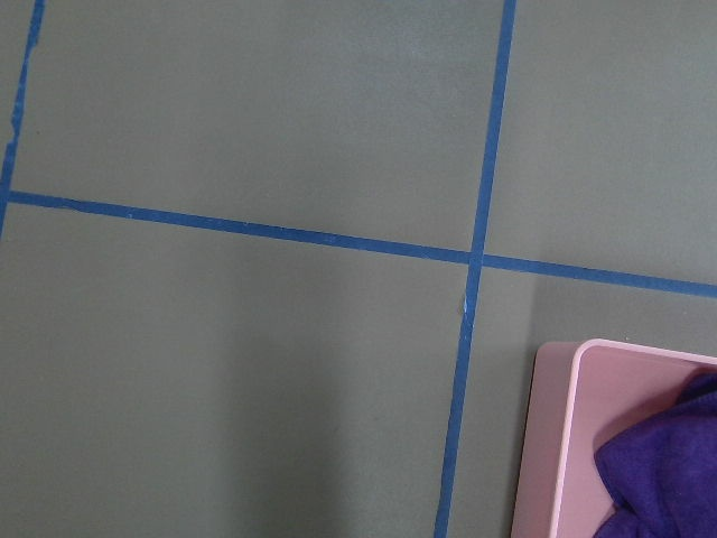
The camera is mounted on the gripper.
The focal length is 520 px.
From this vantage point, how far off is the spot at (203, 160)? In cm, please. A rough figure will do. approx. 43 centimetres
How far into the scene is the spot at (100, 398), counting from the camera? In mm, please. approx. 426 millimetres
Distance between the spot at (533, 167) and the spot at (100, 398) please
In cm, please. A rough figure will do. approx. 40 centimetres
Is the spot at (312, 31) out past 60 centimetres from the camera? no
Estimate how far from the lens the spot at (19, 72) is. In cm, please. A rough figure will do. approx. 44 centimetres
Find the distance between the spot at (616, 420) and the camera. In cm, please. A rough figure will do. approx. 41 centimetres
